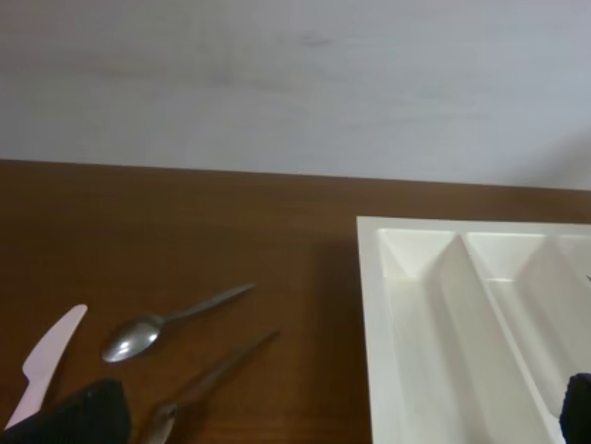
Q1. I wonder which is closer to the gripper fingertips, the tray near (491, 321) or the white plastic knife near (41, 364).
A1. The tray

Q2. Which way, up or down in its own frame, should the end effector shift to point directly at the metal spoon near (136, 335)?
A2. Down

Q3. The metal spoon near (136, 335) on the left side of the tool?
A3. Yes

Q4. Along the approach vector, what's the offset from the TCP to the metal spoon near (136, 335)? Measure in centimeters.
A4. 19.1 cm

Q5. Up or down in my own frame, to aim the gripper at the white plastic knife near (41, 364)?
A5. Down

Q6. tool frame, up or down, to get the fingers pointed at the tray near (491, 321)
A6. Down

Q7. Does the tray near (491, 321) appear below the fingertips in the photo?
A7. No

